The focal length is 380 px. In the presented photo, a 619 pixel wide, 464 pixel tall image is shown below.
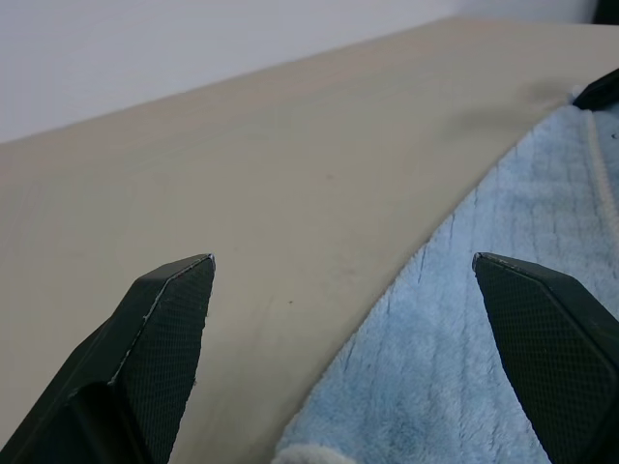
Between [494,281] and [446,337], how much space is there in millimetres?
96

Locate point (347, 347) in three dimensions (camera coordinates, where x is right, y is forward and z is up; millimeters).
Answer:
(18, 180, -54)

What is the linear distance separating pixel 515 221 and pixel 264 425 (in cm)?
19.0

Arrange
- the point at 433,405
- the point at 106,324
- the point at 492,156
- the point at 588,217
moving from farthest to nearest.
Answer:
the point at 492,156
the point at 588,217
the point at 433,405
the point at 106,324

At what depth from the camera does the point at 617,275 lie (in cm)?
19.5

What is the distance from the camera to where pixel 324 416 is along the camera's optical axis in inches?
5.93

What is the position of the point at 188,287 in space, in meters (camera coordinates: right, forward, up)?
(-0.027, 0.085, -0.012)

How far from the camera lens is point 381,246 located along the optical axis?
0.250 meters

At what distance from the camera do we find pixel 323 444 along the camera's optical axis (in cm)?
13.8

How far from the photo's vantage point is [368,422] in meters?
0.148

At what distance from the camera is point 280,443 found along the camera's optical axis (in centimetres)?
14.3

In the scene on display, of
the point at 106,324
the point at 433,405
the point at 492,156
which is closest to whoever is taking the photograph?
the point at 106,324

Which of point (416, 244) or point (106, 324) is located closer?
point (106, 324)

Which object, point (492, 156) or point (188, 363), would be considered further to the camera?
point (492, 156)

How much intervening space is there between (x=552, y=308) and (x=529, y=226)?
0.189 metres

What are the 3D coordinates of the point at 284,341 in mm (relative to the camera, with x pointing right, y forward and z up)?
(-13, 199, -56)

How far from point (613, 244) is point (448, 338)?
121 millimetres

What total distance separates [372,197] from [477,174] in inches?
3.52

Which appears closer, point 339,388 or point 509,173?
point 339,388

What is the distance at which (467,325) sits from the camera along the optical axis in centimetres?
18.2

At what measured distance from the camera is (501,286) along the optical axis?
0.089 m

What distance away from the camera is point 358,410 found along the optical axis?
5.99 inches

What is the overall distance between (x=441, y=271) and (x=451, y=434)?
9.2 cm
